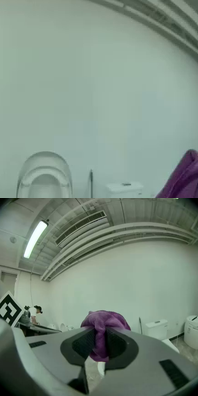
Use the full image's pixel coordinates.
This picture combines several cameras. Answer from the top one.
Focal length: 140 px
Depth reading at the point at (111, 164)? -> 97.5 cm
I want to know how far the point at (84, 82) is from the camera. -> 103.6 cm
Along the viewing direction, how far away is the point at (23, 28)? -> 94.5 cm
How far from the camera would you say the point at (10, 39) is? -> 89.1 cm
Work out how far the point at (98, 173) is from the camera's viewpoint. -> 91.5 cm
Is the separation between the point at (112, 136) and the camera under 40 cm? (Y/N) -> N
I need the actual distance from the point at (84, 82) to the point at (111, 164), not the on-screen one. -> 64.2 cm
Estimate the distance between the camera and the point at (80, 116). -> 96.9 cm
